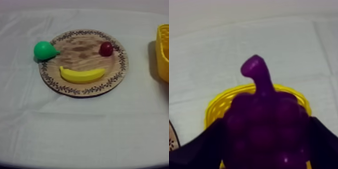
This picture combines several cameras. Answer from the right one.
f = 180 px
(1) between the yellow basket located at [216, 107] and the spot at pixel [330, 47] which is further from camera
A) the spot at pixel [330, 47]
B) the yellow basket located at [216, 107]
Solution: A
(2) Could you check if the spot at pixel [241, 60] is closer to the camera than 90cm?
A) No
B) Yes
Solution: B
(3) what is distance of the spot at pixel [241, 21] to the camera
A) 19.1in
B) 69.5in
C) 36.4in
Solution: A
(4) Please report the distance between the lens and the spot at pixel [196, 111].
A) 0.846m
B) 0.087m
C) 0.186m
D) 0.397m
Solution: D
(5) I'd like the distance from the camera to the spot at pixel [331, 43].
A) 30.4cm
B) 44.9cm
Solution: B
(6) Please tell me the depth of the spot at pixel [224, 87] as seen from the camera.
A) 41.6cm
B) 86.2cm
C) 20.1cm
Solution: A
